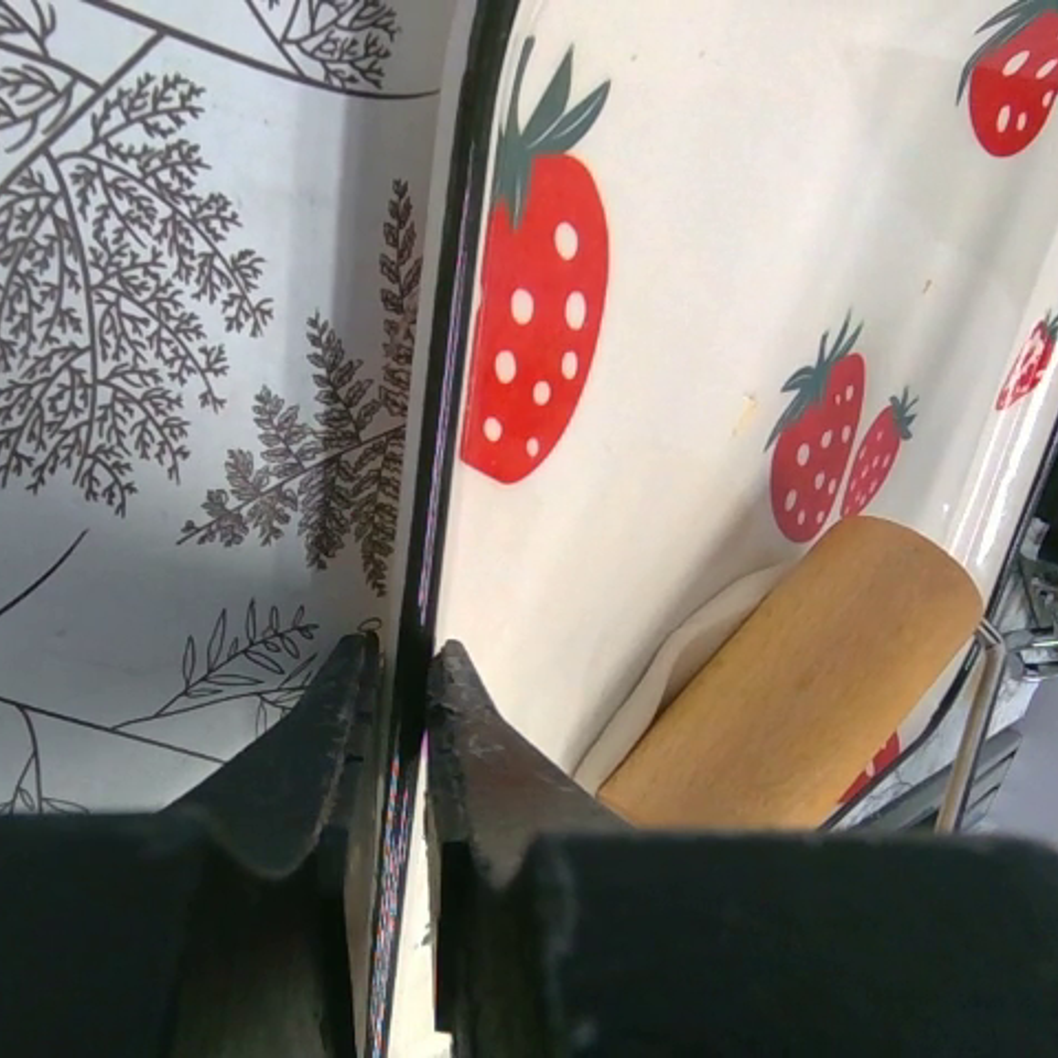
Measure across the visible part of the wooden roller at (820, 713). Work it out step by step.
Actual size ≈ 4.3 cm
Edges: (729, 641), (872, 755)
Size in pixels = √((872 - 729)² + (755 - 641)²) = 183 px
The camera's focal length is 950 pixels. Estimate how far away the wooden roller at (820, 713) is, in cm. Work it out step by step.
Distance from the camera = focal length × actual size / size in pixels = 950 × 4.3 / 183 = 22.3 cm
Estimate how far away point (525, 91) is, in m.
0.13
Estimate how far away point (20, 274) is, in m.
0.10
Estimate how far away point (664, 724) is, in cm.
22.5
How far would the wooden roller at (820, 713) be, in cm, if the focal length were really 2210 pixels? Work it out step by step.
Distance from the camera = focal length × actual size / size in pixels = 2210 × 4.3 / 183 = 51.9 cm
